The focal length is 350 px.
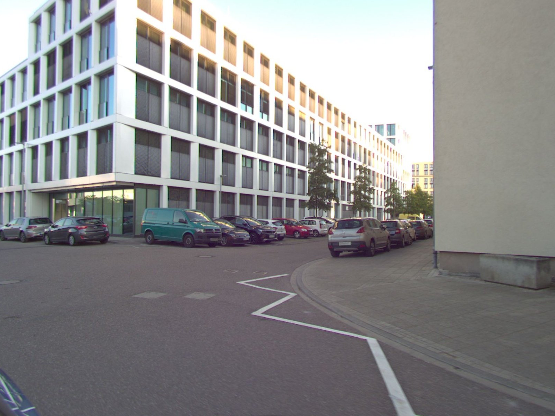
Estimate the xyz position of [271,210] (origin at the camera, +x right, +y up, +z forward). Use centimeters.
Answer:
(-62, -28, 3483)

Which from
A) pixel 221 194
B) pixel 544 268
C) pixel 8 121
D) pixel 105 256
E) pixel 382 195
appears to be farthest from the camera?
pixel 382 195

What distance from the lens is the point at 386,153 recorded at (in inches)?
2923

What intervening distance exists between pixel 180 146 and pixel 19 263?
1542cm

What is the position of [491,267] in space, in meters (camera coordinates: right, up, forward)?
(4.76, -1.29, 7.76)

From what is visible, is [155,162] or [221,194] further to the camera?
[221,194]

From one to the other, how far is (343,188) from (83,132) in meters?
37.7

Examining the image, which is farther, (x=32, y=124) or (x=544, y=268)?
(x=32, y=124)

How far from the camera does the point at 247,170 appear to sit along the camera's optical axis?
32026 millimetres

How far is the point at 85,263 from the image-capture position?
10.6 meters

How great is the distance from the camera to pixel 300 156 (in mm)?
41002

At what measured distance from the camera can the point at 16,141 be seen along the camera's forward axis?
2981cm

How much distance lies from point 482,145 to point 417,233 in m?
17.4

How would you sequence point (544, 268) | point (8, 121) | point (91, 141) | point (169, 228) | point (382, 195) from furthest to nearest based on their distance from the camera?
1. point (382, 195)
2. point (8, 121)
3. point (91, 141)
4. point (169, 228)
5. point (544, 268)

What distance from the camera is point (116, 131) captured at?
2041 cm

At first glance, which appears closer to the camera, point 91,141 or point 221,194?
point 91,141

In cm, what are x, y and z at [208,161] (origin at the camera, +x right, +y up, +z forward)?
(-553, 362, 2752)

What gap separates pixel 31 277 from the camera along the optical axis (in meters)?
8.06

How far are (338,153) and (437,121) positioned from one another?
41.9 m

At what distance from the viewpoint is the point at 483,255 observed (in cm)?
870

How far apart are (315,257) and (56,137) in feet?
71.5

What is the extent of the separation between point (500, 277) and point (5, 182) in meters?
38.3

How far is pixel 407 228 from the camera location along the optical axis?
19.5 meters
